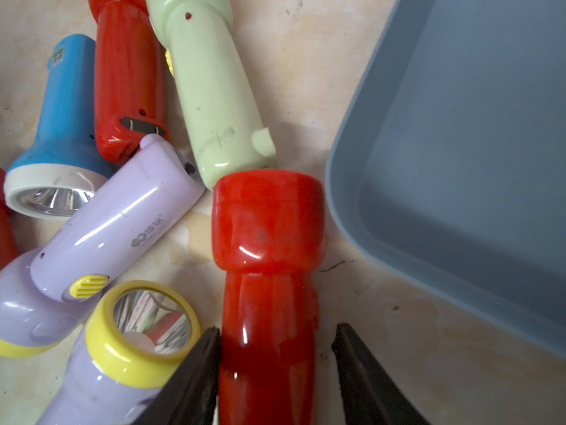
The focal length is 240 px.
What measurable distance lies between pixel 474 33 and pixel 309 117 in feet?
0.27

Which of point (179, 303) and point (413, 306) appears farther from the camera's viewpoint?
point (179, 303)

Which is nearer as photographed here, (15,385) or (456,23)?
(456,23)

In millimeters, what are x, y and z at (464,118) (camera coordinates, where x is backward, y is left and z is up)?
(-105, -80, 39)

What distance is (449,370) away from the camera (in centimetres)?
9.4

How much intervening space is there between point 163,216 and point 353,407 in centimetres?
11.0

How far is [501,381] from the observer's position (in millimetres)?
89

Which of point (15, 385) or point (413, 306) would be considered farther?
point (15, 385)

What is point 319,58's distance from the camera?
132 millimetres

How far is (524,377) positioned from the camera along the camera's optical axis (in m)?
0.09

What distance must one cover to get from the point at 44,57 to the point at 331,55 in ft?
0.90

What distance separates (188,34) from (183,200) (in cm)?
7.8

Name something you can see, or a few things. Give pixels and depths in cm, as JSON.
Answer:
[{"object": "slate-blue storage box", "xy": [497, 146], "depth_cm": 10.0}]

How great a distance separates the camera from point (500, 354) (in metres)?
0.09

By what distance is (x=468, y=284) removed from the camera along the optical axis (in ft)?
0.32

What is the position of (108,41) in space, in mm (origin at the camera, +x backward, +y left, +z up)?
(-137, 104, 95)

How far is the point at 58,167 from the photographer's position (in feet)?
0.41

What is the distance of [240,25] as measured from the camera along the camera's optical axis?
153 millimetres
